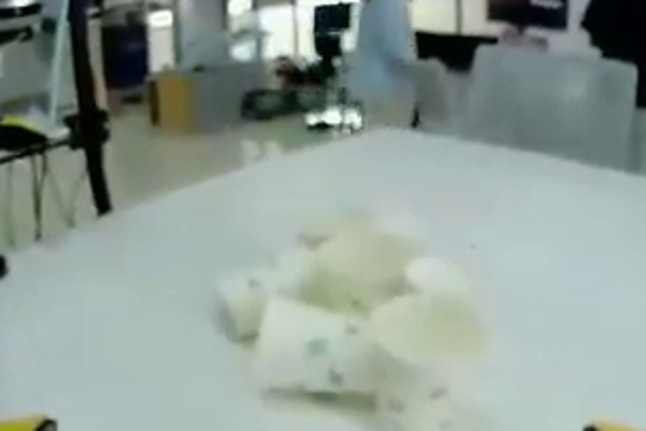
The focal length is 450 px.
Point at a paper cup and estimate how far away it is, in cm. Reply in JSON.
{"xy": [313, 349], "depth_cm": 29.2}
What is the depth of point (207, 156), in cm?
408.8
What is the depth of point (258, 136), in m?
4.712
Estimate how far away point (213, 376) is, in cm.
33.8
